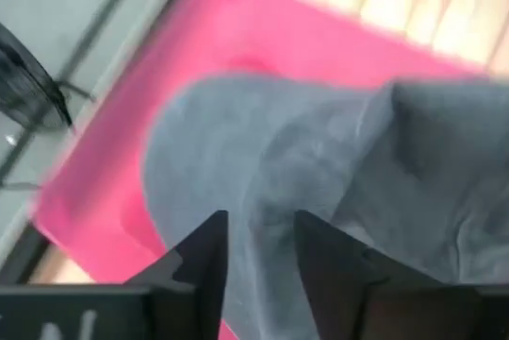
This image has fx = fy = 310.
How far does the hand need to go straight ahead to be even with the pink bin at pixel (120, 217)?
A) 101 mm
B) 48 mm
Answer: A
The grey hat at pixel (260, 204) is the target. How far do I shift sideways and vertically to align in mm?
Answer: Left 1 mm, up 7 mm
Tell me whether the pink bin at pixel (120, 217) is left or right of the end effector.
A) left
B) right
Answer: A
